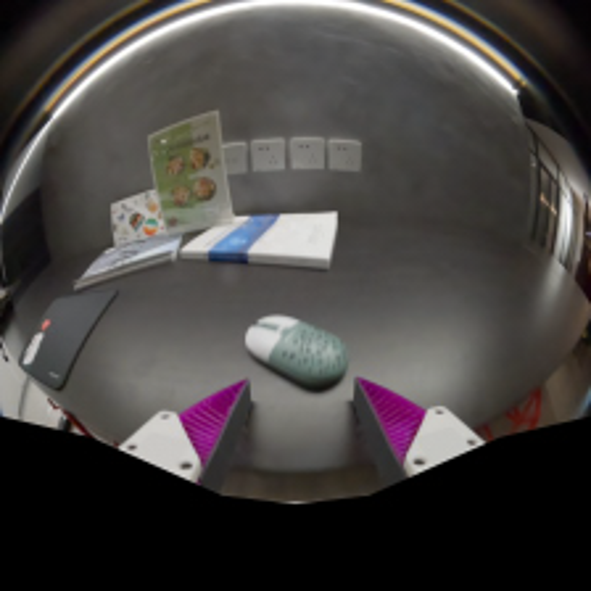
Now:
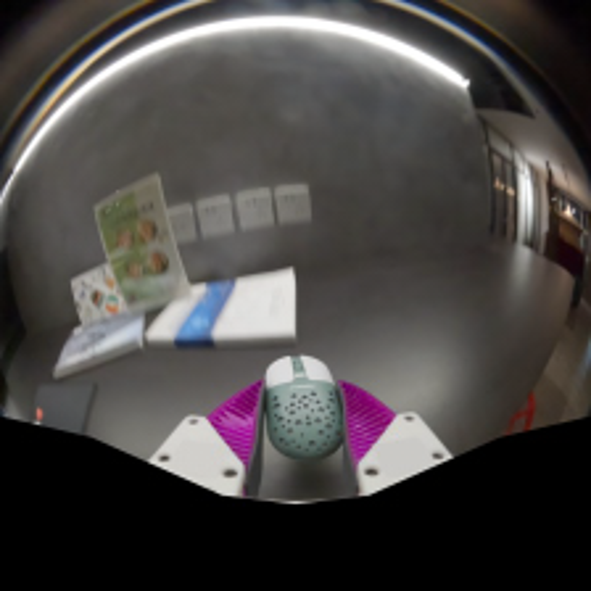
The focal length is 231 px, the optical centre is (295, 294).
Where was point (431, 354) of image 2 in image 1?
[459, 308]
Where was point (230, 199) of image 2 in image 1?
[285, 141]
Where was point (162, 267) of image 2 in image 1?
[208, 193]
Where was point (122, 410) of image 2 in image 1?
[138, 309]
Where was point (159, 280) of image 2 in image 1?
[203, 206]
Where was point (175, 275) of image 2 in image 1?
[220, 203]
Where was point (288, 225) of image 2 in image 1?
[338, 172]
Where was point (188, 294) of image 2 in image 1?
[231, 221]
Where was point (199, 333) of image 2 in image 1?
[234, 249]
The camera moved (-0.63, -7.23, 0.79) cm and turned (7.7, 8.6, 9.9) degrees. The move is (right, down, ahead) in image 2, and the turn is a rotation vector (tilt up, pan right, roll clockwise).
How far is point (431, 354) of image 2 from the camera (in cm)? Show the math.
In image 1: (459, 308)
Lens distortion: too large to triangulate
Depth: about 30.6 cm
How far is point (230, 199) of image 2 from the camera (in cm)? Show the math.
In image 1: (285, 141)
Lens distortion: too large to triangulate
Depth: about 53.0 cm
